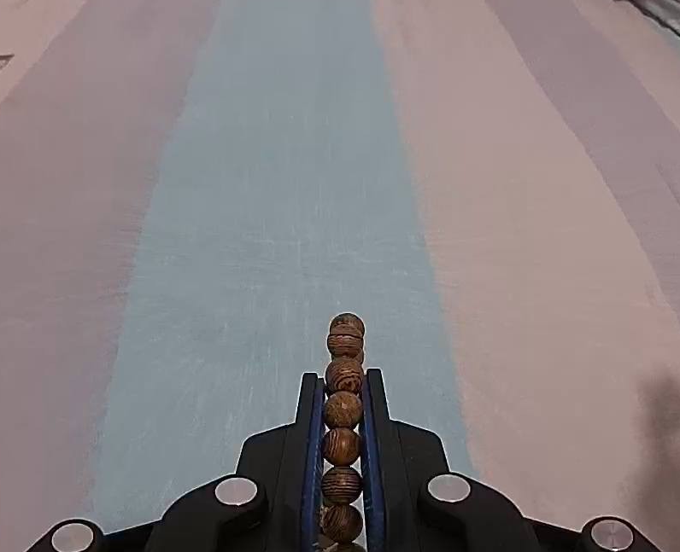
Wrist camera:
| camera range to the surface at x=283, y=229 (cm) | 27.1 |
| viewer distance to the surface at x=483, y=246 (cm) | 28.0 |
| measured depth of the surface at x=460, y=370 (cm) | 22.8 |
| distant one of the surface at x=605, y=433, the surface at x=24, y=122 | surface at x=24, y=122 |
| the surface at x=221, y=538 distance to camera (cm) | 6.6 |
